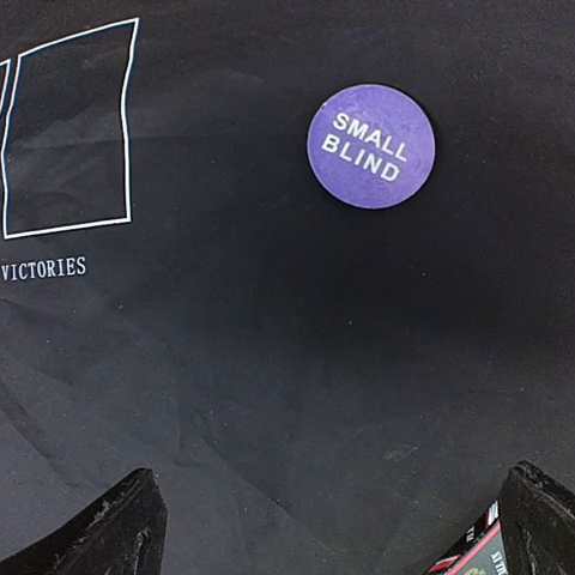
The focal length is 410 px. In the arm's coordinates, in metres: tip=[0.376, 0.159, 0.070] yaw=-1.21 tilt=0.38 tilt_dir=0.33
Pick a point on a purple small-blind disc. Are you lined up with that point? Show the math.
Purple small-blind disc: pixel (370, 137)
Where the gripper would land: (329, 411)
Error right in the picture ~ 0.018 m
Error up in the picture ~ 0.103 m
Picture right, in the arm's axes = (cos(yaw), sin(yaw)) = (cos(-1.21), sin(-1.21)) = (0.353, -0.936)
Picture up, in the arm's axes = (-sin(yaw), cos(yaw)) = (0.936, 0.353)
Move = error right * picture right + error up * picture up = 0.018 * (0.353, -0.936) + 0.103 * (0.936, 0.353) = (0.103, 0.020) m
New position = tip + move = (0.376, 0.159) + (0.103, 0.020) = (0.479, 0.179) m
Distance to move = sqrt(0.103**2 + 0.020**2) = 0.105 m
Lined up (within 0.02 m)? 0.105 >= 0.02, so no
